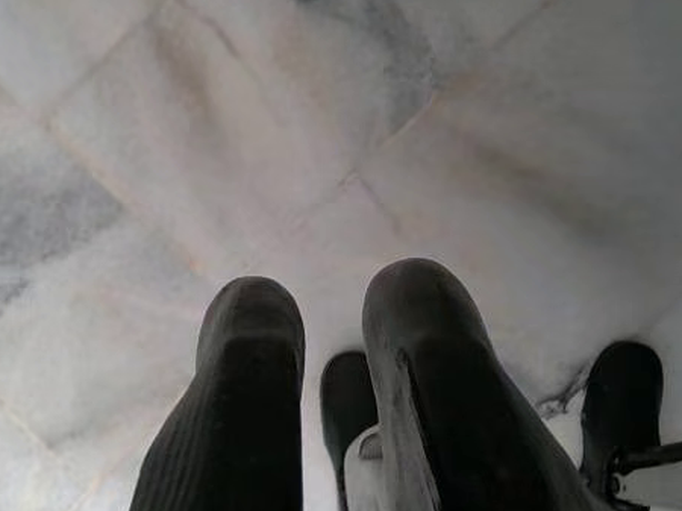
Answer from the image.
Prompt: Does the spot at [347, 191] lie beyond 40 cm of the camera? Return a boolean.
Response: true

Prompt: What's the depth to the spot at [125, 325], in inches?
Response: About 25.1 in.

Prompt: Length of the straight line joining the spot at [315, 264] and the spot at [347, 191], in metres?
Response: About 0.083 m apart.

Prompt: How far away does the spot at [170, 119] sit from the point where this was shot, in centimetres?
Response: Maybe 65.2 cm.

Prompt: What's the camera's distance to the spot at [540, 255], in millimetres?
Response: Approximately 660 mm.

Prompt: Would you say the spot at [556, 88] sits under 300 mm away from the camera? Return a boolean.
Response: false

